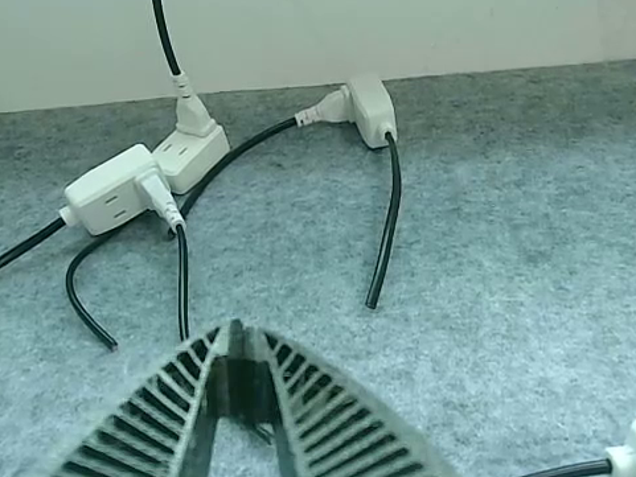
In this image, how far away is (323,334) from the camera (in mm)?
257

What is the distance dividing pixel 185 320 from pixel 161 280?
0.036 m

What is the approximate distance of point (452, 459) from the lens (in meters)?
0.212

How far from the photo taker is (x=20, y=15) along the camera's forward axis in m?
0.396

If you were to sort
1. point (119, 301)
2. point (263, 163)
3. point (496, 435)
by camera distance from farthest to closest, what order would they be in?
point (263, 163)
point (119, 301)
point (496, 435)

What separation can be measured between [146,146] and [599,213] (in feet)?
0.888

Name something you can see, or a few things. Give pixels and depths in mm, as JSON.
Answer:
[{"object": "carpet", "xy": [495, 245], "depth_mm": 291}]

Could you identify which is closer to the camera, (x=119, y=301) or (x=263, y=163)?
(x=119, y=301)

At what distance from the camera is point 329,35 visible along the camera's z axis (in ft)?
1.348

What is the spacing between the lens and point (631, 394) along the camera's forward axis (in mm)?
226

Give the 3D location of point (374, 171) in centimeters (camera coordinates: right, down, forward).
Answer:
(3.3, -3.9, 34.7)

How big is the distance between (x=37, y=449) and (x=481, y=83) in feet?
1.133

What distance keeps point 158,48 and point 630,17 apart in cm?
32.5

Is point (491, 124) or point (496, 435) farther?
point (491, 124)

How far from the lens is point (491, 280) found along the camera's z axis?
273mm

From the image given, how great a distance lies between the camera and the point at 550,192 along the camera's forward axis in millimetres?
319

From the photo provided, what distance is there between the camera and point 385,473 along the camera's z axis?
0.272 feet

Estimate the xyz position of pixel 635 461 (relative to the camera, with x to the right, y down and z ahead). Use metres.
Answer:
(0.096, 0.068, 0.186)
